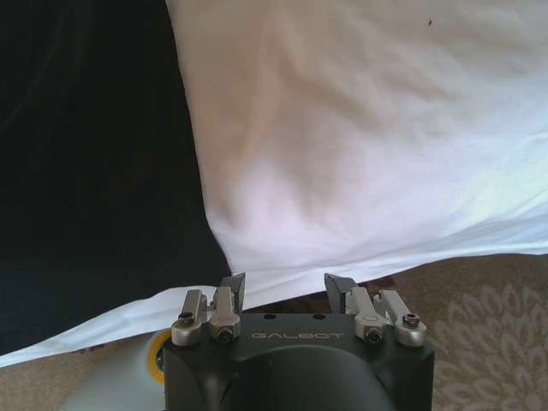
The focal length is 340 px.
Input: What distance is the spot at (470,306) from the camera at?
Output: Looks like 80.0 centimetres.
Input: What's the 3D distance the spot at (470,306) to the spot at (483,321)?
Output: That's roughly 4.7 centimetres.
Input: If you stretched a string from the spot at (473,363) straight to the spot at (425,288), how long would it be?
Output: Roughly 20.4 centimetres.
Input: How far are the spot at (490,324) and the spot at (465,276) from each other?
Output: About 12.6 centimetres apart.
Input: Give me the depth of the spot at (473,363).
Output: Roughly 78.2 centimetres.
Input: From this vantage point, how far off is the spot at (490,324)?
Output: Around 79.8 centimetres.
Input: The spot at (425,288): more than 45 centimetres from the lens or not? True or false?
Output: true
